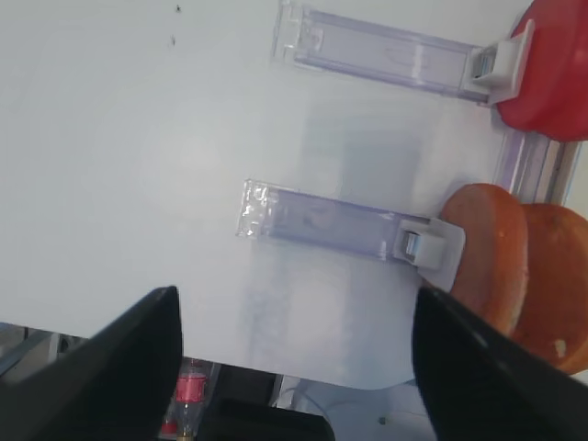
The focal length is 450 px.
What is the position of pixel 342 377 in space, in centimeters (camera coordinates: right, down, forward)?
(3.3, 12.4, 31.8)

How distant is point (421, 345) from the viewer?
114mm

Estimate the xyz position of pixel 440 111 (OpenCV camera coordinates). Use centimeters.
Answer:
(9.6, -5.9, 29.9)

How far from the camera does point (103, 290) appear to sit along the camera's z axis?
30.5 cm

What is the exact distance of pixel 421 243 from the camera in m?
0.264

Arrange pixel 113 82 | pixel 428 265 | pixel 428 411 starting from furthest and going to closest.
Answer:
pixel 113 82 → pixel 428 265 → pixel 428 411

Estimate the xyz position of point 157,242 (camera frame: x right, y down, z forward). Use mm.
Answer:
(-92, 27, 302)

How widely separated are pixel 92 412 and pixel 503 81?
0.266 meters

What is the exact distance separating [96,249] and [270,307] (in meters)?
0.123

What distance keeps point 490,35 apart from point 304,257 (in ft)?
0.622

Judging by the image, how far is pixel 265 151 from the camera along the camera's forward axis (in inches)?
11.70

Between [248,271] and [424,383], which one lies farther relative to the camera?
[248,271]

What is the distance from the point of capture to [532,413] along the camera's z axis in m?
0.065

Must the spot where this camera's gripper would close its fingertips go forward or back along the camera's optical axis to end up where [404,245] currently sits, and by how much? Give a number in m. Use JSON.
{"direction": "forward", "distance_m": 0.166}

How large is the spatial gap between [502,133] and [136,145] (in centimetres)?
24.2

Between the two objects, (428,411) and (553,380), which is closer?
(553,380)

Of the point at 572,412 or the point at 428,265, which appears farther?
the point at 428,265

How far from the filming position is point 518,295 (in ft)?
0.689

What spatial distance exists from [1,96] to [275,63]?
17.5 centimetres

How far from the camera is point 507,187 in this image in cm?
30.5

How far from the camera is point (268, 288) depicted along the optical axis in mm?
308

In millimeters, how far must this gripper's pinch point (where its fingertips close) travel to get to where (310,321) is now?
198

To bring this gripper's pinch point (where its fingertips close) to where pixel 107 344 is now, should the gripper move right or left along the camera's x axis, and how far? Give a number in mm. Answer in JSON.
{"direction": "left", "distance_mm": 37}

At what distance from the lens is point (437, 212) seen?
0.306 metres

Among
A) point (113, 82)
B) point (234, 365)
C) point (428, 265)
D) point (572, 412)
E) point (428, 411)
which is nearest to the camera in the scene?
point (572, 412)

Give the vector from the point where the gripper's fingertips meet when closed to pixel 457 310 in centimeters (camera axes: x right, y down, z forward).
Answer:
(3.5, -0.3, -2.0)

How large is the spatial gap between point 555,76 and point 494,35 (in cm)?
8.0
